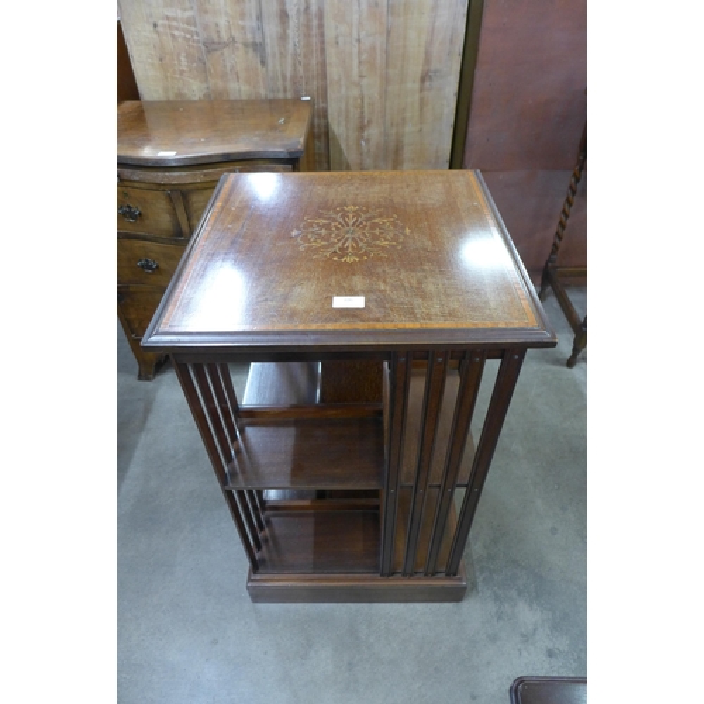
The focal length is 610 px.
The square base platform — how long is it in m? 0.44 m
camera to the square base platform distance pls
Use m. 1.22 m
